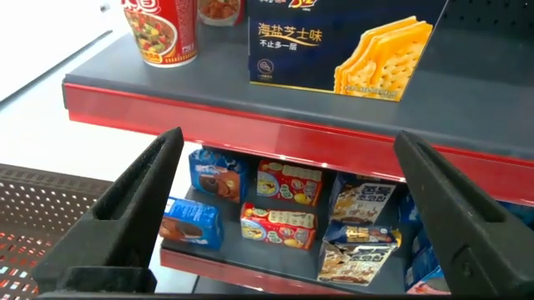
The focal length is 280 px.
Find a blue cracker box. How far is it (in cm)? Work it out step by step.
Pixel: (340, 47)
Opposite edges: (249, 50), (423, 50)
Size in the image = 423 - 249 = 174 px
Actual size ≈ 14.9 cm
Distance from the camera = focal length * actual size / size in the image = 280 * 14.9 / 174 = 24.0 cm
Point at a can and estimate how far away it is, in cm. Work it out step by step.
Pixel: (162, 19)
Opposite edges: (133, 33), (195, 33)
Size in the image = 195 - 133 = 62 px
Actual size ≈ 6.0 cm
Distance from the camera = focal length * actual size / size in the image = 280 * 6.0 / 62 = 27.1 cm
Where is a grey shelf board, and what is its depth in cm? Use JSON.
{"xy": [465, 105], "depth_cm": 27.6}
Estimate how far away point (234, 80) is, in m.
0.283
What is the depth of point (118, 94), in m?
0.268
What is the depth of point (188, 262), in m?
0.532
